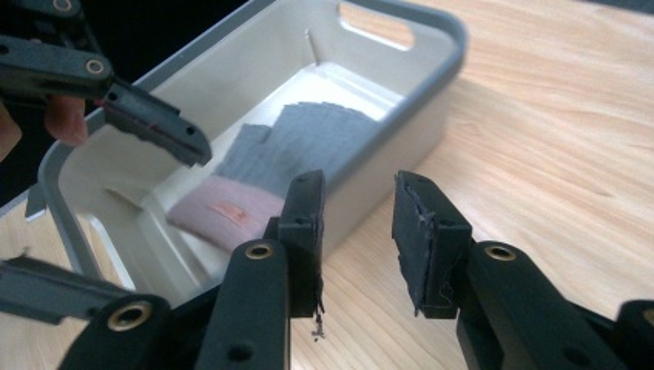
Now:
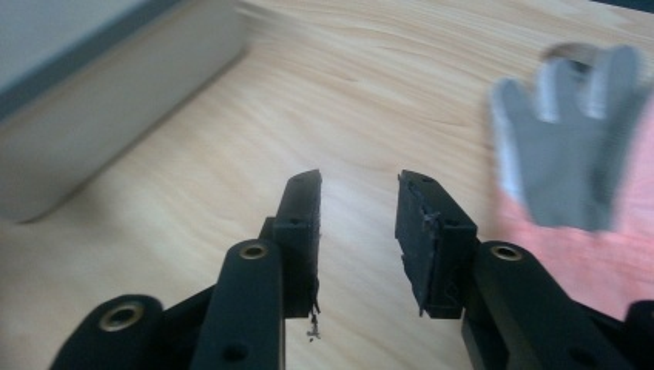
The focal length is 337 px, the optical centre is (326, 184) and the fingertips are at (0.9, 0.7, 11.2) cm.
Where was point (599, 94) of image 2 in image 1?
out of view
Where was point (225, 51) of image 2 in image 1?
[430, 141]
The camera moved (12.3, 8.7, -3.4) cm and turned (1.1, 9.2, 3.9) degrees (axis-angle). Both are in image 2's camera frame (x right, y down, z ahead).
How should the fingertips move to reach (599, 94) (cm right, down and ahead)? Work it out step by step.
Same point in image 1: out of view, so can't triangulate
Estimated depth ≈ 20.5 cm
Right of the camera ≈ 16.8 cm
Down from the camera ≈ -5.5 cm
From the fingertips = (right, down, depth) − fingertips = (16.8, -5.5, 20.5) − (0.9, 0.7, 11.2) = (15.9, -6.2, 9.3) cm
Between the fingers? no
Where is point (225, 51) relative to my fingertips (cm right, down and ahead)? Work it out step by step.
Same point in image 1: (430, 141)
Lens distortion: small
Corrected for the turn = (430, 141) rotated by (-1.1, -9.2, -3.9) degrees = (370, 144)
Parallax in x = 370 − 225 = 145 px
Pixels from centre = 370 − 326 = 44 px
Depth = (focal length × move right − pixels from centre × move ahead) / parallax = (337 × 12.3 − 44 × (-3.4)) / 145 = (4145.1 − (-149.6)) / 145 = 4294.7 / 145 = 29.6 cm
Right of the camera = (x − centre x) × depth / focal length = (225 − 326) × 29.6 / 337 = -8.9 cm
Down from the camera = (y − centre y) × depth / focal length = (51 − 184) × 29.6 / 337 = -11.7 cm
From the fingertips = (right, down, depth) − fingertips = (-8.9, -11.7, 29.6) − (0.9, 0.7, 11.2) = (-9.8, -12.4, 18.4) cm
Between the fingers? no
